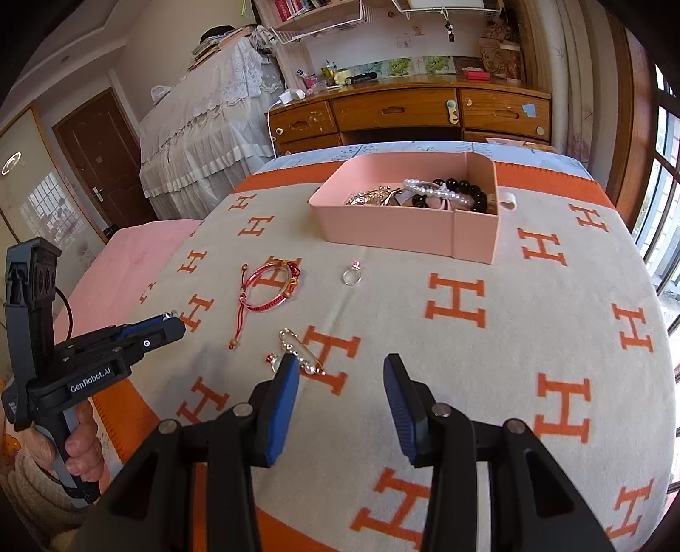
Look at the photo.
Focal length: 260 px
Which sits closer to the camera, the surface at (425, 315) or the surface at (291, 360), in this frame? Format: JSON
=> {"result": "surface at (291, 360)"}
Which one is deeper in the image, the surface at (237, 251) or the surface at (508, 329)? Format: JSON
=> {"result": "surface at (237, 251)"}
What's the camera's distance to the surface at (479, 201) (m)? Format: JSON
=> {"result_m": 0.227}
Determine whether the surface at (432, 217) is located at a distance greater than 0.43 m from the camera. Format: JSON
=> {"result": false}
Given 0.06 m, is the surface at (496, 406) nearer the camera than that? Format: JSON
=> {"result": false}
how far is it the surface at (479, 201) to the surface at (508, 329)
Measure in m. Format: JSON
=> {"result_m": 0.142}
